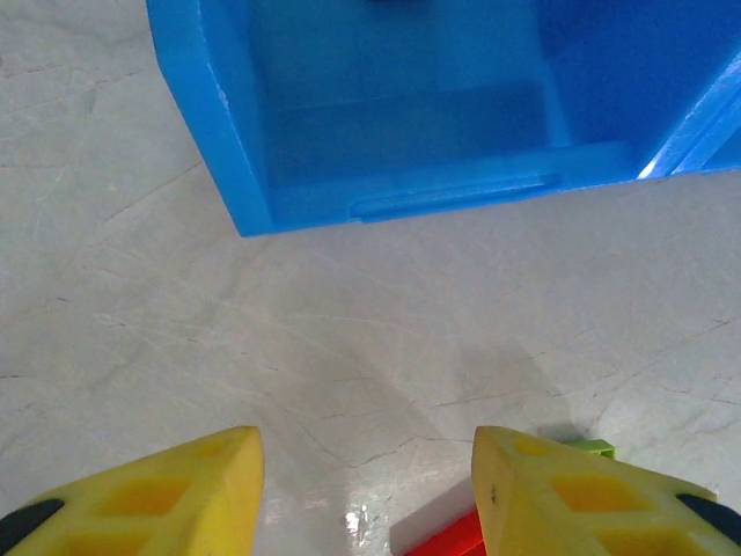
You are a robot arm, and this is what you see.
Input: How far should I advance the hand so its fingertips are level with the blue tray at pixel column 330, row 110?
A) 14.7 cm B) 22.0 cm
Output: A) 14.7 cm
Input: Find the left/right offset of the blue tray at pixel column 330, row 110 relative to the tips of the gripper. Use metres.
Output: left 0.015 m
